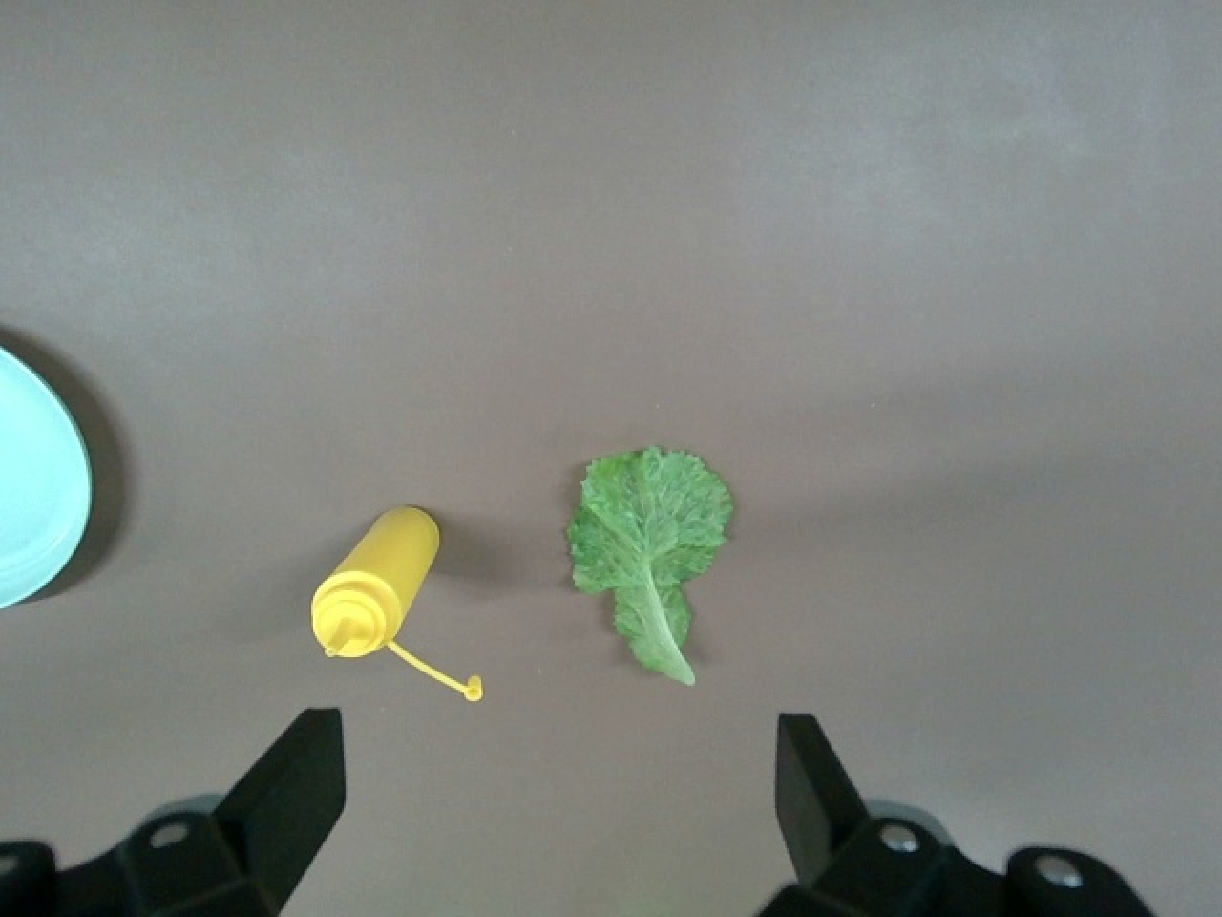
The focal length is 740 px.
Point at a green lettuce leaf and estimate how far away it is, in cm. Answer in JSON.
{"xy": [646, 530], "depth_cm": 52.0}
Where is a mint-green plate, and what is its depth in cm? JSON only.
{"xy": [44, 459], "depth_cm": 48.7}
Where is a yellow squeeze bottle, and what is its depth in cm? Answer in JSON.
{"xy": [363, 602], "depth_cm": 38.2}
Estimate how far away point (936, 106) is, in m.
0.488
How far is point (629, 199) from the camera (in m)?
0.487
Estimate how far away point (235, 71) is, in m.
0.453
